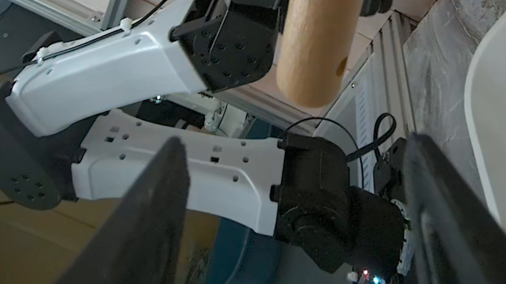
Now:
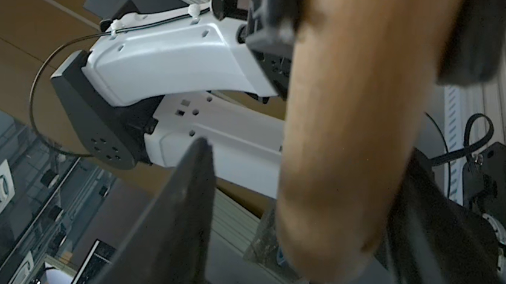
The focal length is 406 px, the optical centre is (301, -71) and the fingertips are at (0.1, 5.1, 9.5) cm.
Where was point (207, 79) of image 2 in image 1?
[139, 86]
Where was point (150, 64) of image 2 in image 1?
[80, 82]
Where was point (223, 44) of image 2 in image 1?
[156, 47]
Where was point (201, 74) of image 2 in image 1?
[133, 83]
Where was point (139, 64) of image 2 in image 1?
[69, 84]
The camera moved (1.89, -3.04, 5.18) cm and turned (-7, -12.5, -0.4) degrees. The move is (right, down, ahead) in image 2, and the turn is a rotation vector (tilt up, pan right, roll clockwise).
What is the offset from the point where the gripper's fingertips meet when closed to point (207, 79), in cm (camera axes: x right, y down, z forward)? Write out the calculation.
Same point in image 1: (139, 86)
Lens distortion: small
Without the rotation = (139, 86) rotated by (7, 12.5, 0.4) degrees = (238, 23)
Parallax in y = 23 - 79 = -56 px
Pixels from centre = 23 - (-71) = 94 px
Depth = (focal length * move down - pixels from centre * move ahead) / parallax = (406 * (-3.04) - 94 * 5.18) / (-56) = (-1234.24 - 486.92) / (-56) = -1721.16 / (-56) = 30.7 cm
Right of the camera: about -7.1 cm
Down from the camera: about 10.6 cm
Offset = (right, down, depth) - fingertips = (-7.1, 10.6, 30.7) - (0.1, 5.1, 9.5) = (-7.2, 5.5, 21.2) cm
Between the fingers? no
